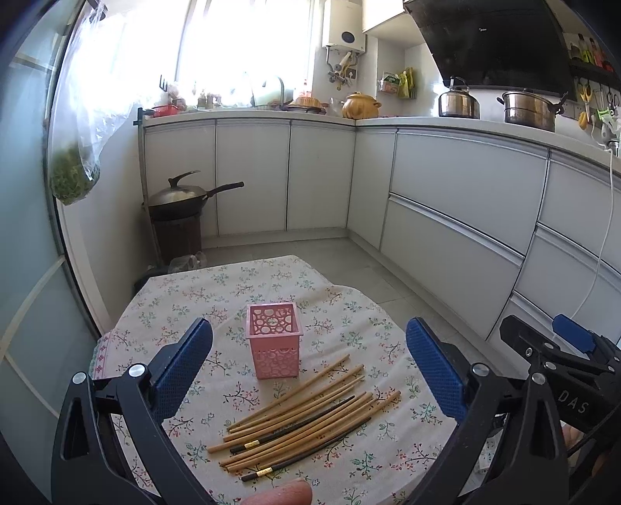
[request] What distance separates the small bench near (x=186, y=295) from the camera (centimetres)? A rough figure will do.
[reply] 51 centimetres
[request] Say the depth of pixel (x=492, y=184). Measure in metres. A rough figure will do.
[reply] 0.58 metres
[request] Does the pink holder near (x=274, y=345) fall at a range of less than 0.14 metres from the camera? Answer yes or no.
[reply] No
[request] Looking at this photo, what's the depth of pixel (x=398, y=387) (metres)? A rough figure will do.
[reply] 0.33 metres
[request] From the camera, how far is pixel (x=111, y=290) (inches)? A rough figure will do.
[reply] 25 inches
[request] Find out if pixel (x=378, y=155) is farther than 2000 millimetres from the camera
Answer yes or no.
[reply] No
